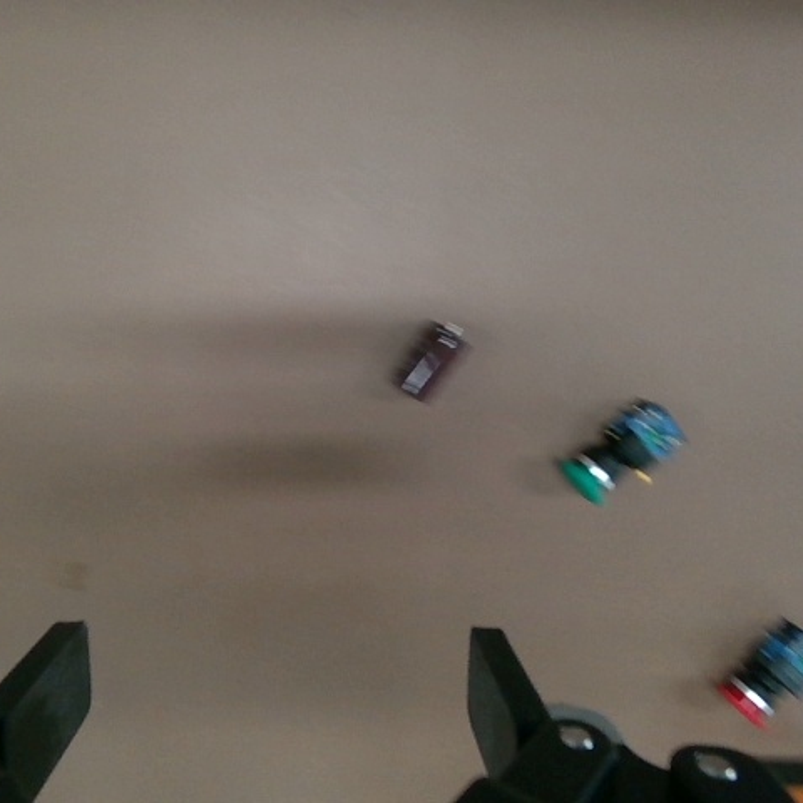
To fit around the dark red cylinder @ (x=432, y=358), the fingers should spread 0.030 m.
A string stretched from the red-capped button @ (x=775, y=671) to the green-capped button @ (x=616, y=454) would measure 0.217 m.
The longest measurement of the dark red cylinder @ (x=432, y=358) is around 0.057 m.
